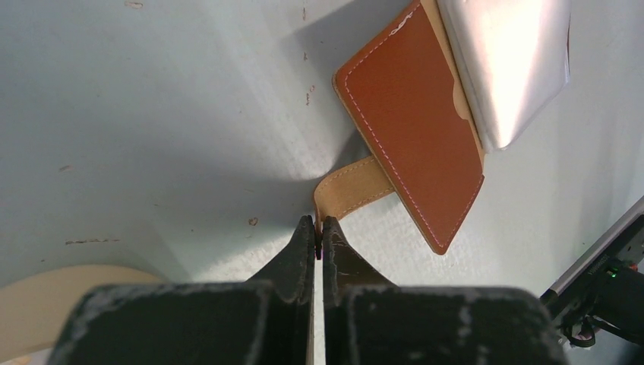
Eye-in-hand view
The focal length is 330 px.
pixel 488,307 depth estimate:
1.3 inches
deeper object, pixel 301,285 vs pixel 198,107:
Pixel 198,107
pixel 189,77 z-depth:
4.4 inches
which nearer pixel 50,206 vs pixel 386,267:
Pixel 50,206
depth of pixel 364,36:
5.4 inches
